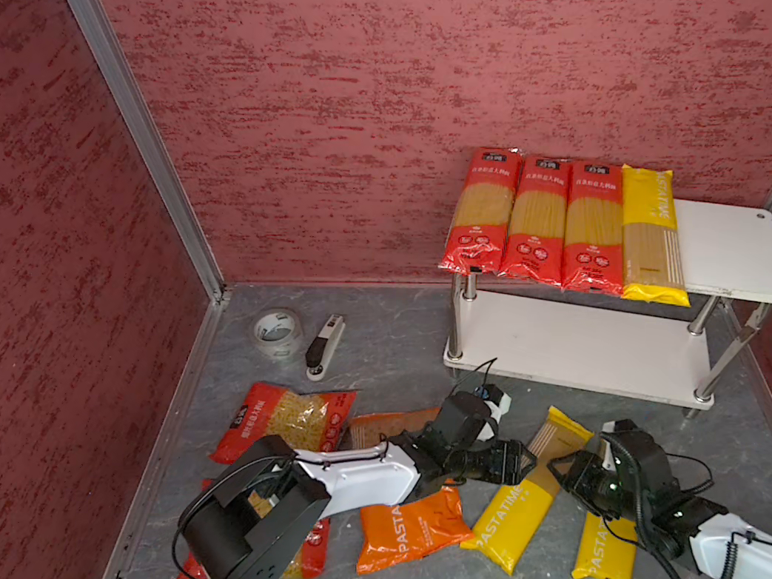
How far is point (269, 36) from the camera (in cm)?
84.0
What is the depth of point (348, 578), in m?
0.836
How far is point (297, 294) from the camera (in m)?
1.223
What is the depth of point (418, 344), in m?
1.133
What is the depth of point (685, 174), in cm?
103.7
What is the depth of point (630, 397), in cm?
100.1
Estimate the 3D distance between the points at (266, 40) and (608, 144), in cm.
60.8
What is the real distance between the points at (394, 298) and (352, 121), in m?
0.397
